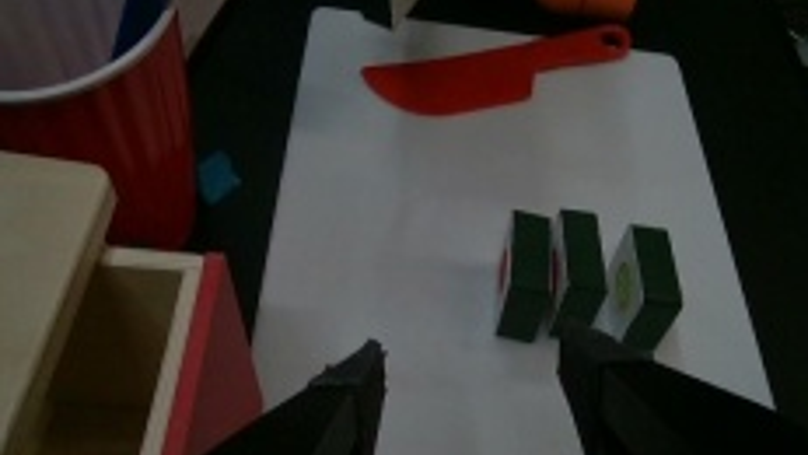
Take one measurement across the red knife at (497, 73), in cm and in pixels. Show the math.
Actual size ≈ 3.4 cm
Edges: (494, 51), (503, 102)
Apparent size = √((503 − 494)² + (102 − 51)²) = 52 px
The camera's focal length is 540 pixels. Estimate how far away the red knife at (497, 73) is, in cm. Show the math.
Distance from the camera = focal length × actual size ÷ apparent size = 540 × 3.4 ÷ 52 = 35.3 cm
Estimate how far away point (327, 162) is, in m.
0.31
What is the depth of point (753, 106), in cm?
39.0
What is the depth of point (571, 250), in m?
0.26
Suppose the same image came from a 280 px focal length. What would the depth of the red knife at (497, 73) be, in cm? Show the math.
Distance from the camera = focal length × actual size ÷ apparent size = 280 × 3.4 ÷ 52 = 18.3 cm
